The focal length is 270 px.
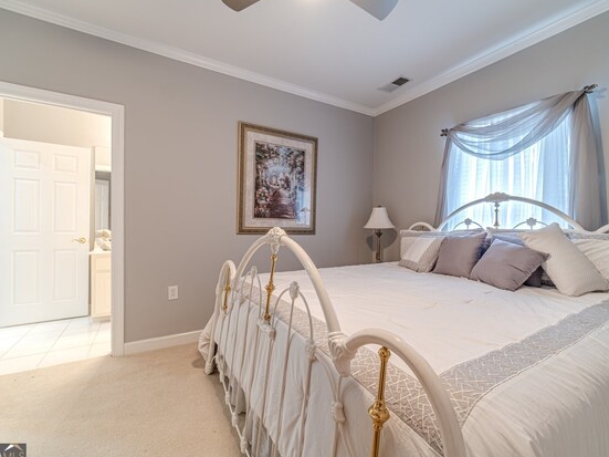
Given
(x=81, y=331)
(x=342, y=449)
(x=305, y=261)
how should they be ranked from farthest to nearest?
1. (x=81, y=331)
2. (x=305, y=261)
3. (x=342, y=449)

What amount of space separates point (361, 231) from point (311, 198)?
2.99 ft

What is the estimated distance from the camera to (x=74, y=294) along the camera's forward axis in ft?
10.7

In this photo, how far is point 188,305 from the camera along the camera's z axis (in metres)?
2.59

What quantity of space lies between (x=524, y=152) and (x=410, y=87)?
1396mm

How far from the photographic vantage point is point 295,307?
3.97ft

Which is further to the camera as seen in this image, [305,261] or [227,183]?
[227,183]

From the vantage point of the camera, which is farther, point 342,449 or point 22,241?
point 22,241

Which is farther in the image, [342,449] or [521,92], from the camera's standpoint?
[521,92]

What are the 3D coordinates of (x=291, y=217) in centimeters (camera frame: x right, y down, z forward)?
(-15, -13, 314)

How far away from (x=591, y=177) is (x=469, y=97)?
126 centimetres

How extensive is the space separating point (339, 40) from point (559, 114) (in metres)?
1.76

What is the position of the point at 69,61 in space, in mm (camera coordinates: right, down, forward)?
(-1802, -1278, 2138)

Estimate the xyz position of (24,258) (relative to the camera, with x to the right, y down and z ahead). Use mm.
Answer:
(-3006, 323, 2993)

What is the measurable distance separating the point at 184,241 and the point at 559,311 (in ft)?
8.75

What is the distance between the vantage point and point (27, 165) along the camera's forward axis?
9.83 feet

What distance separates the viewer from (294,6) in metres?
1.94

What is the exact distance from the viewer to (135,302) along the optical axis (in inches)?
92.9

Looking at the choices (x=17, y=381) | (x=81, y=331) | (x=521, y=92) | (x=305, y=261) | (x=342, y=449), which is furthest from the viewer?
(x=81, y=331)

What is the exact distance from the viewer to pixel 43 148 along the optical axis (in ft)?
10.1

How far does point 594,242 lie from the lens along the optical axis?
162 centimetres

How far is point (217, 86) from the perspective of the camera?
8.85ft

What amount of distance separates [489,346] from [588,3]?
2555 millimetres
